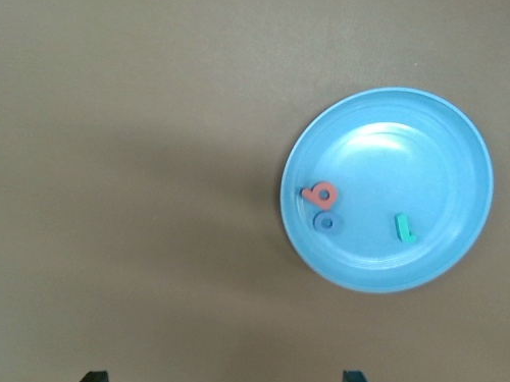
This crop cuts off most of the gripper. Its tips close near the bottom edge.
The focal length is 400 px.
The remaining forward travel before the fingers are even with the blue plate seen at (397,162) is 9.1 inches.
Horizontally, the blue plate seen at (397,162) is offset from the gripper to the right.
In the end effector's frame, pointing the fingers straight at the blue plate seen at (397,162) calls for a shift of 6.0 inches right and 4.3 inches up.
